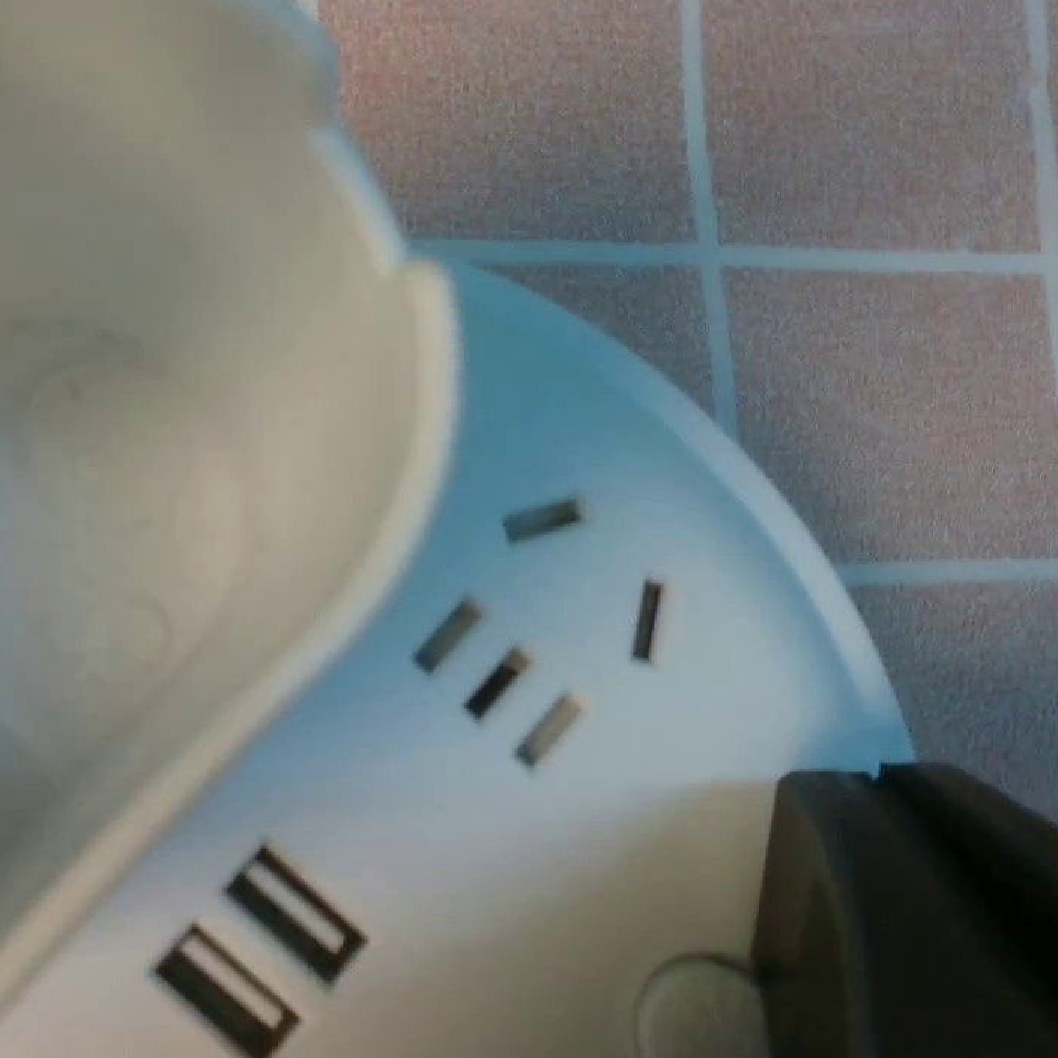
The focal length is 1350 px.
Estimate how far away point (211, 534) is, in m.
0.11
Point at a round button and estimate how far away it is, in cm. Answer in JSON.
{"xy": [699, 1012], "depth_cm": 11.7}
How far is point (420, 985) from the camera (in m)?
0.11
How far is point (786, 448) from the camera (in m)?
0.16
